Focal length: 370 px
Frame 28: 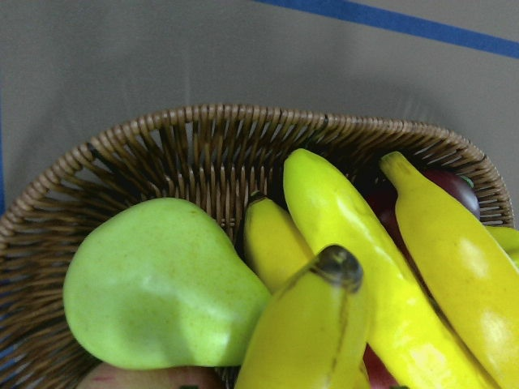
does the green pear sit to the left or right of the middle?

left

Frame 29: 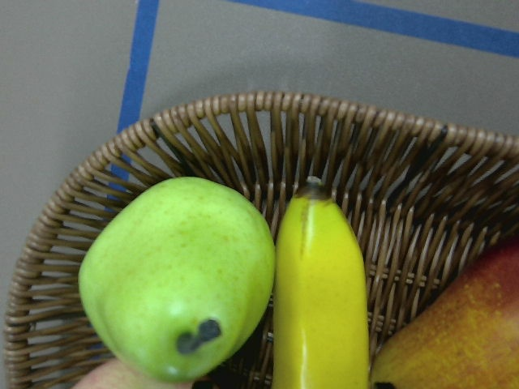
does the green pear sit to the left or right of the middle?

left

